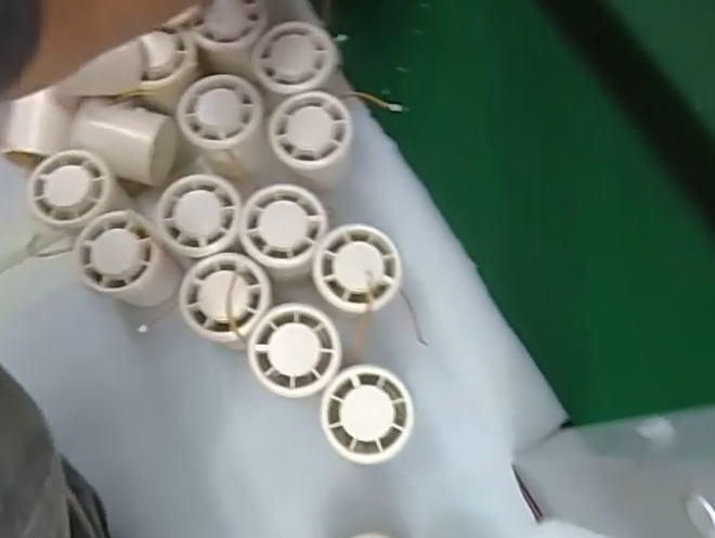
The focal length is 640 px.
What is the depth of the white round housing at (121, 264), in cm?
43.7
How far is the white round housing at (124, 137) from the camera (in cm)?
46.8
